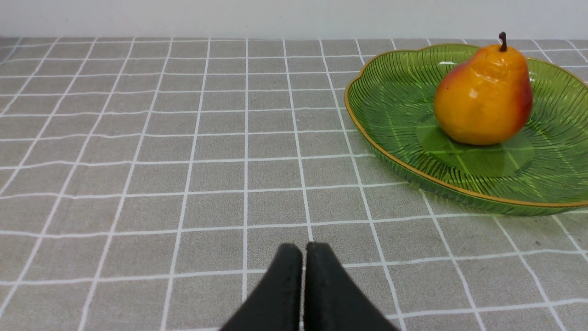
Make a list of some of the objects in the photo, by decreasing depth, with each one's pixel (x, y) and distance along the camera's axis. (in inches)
- green plate: [543, 169]; 14.2 in
- orange pear: [487, 99]; 13.1 in

